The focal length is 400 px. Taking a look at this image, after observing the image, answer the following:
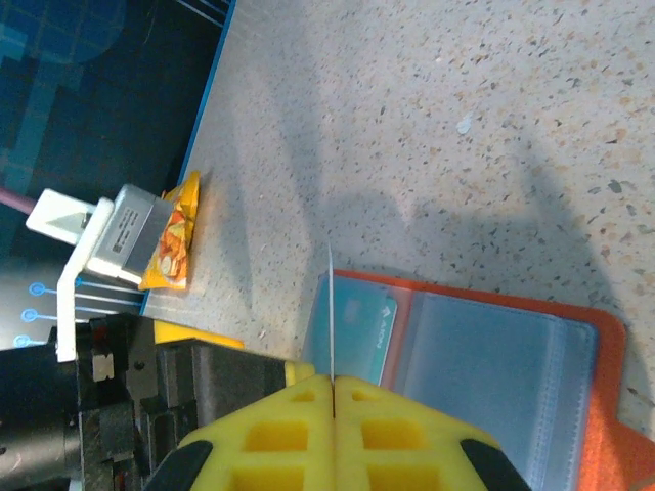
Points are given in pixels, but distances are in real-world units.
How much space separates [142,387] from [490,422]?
0.132 metres

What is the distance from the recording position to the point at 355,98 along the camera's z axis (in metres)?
0.258

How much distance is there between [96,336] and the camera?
190mm

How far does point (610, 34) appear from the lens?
5.51 inches

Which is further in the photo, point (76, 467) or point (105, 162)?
point (105, 162)

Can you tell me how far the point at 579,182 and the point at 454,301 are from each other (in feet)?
0.200

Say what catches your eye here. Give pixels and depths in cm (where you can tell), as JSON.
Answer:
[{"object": "teal card", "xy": [363, 331], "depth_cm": 19.0}, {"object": "thin credit card", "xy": [332, 308]}]

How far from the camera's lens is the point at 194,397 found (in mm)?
143

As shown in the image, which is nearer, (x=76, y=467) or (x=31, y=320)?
(x=76, y=467)

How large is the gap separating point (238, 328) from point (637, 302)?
10.10 inches

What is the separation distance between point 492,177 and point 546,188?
24mm

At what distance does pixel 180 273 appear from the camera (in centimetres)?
41.4

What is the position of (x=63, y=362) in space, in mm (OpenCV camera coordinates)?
(-108, 46, 162)

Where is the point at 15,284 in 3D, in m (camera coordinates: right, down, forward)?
(-0.411, 0.046, 0.520)

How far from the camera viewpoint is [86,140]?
0.535 metres

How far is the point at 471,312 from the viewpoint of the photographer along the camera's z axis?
0.496 ft

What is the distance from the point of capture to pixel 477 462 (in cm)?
5.7

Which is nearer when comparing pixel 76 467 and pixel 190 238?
pixel 76 467
